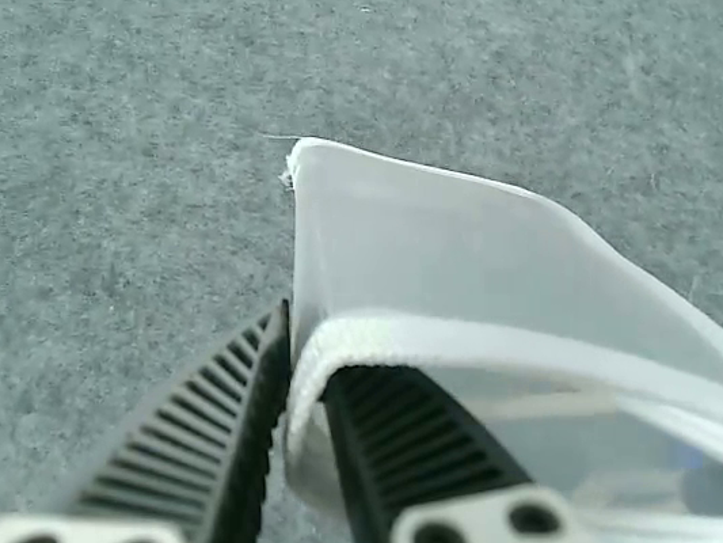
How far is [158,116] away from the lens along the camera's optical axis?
34.0cm

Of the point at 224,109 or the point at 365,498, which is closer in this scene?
the point at 365,498

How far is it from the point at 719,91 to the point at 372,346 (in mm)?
401

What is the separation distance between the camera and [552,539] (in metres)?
0.073

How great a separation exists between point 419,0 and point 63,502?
15.42 inches

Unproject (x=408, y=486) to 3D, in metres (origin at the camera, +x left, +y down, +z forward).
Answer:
(-0.007, 0.030, 0.086)

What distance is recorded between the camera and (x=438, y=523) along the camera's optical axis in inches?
2.94

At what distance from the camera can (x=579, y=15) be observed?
1.365ft

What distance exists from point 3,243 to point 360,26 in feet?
0.792

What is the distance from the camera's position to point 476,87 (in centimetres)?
38.1

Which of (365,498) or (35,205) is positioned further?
(35,205)

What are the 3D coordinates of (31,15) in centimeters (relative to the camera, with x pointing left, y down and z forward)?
(19.3, -15.0, 35.4)

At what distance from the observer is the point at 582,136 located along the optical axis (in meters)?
0.376

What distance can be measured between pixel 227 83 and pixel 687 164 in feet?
0.930

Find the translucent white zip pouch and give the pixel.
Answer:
(464, 265)

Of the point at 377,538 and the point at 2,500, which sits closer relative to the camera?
the point at 377,538

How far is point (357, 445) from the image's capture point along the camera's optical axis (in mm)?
95

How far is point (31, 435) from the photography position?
27.4 centimetres
